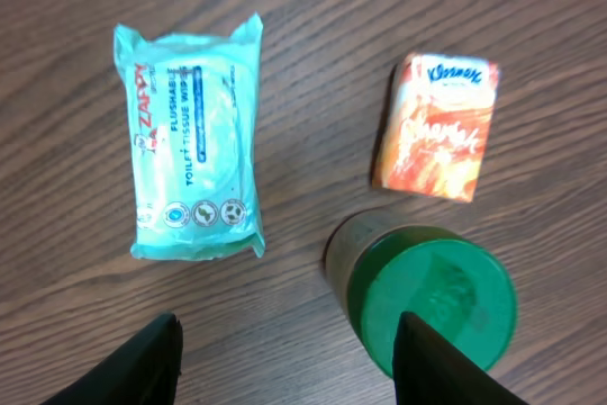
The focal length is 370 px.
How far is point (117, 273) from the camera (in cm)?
22.5
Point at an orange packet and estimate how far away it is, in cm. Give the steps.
Location: (445, 84)
Edge pixels: (423, 194), (451, 56)
Size in the image = √((451 - 423)² + (194 - 56)²) = 141 px
Physical size ≈ 7.5 cm
Distance from the camera = focal length × physical size / size in the image = 370 × 7.5 / 141 = 19.7 cm
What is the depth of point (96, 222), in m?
0.221
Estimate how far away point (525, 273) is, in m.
0.238
